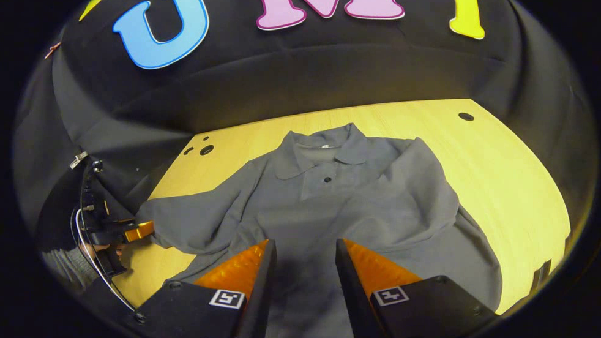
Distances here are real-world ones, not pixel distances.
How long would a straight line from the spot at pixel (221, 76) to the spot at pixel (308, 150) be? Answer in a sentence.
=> The distance from the spot at pixel (221, 76) to the spot at pixel (308, 150) is 33.6 cm.
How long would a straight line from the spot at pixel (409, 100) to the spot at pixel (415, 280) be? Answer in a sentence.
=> The distance from the spot at pixel (409, 100) to the spot at pixel (415, 280) is 63.4 cm.
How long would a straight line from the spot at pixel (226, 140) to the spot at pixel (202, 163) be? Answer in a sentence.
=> The distance from the spot at pixel (226, 140) to the spot at pixel (202, 163) is 12.4 cm.
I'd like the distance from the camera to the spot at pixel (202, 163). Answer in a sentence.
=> The depth of the spot at pixel (202, 163) is 55.6 cm.
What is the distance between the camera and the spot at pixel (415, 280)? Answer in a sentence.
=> The range from the camera to the spot at pixel (415, 280) is 7.5 cm.
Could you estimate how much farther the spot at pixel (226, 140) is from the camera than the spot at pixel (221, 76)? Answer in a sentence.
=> The camera's distance to the spot at pixel (226, 140) is greater than its distance to the spot at pixel (221, 76) by 16.2 cm.
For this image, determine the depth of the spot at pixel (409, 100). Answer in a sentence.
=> The camera is separated from the spot at pixel (409, 100) by 53.4 cm.
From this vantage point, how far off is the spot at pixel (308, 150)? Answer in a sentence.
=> The depth of the spot at pixel (308, 150) is 46.9 cm.
